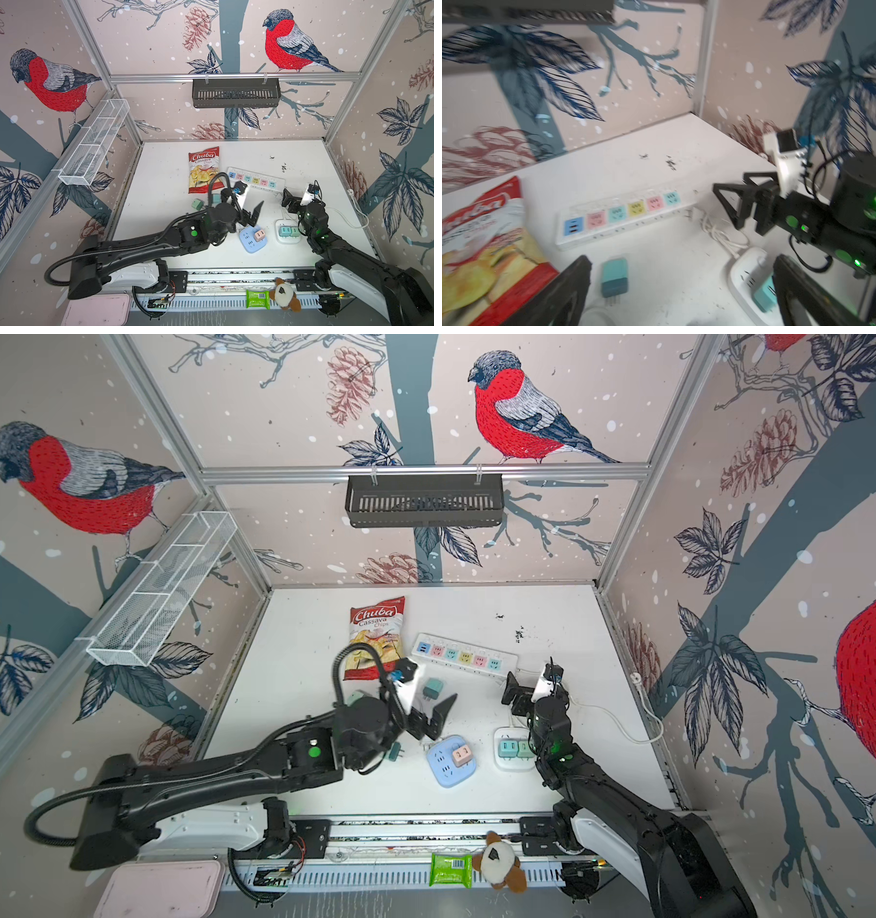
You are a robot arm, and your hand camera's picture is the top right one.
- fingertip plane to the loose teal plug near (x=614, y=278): 132 mm
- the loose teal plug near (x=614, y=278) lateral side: left
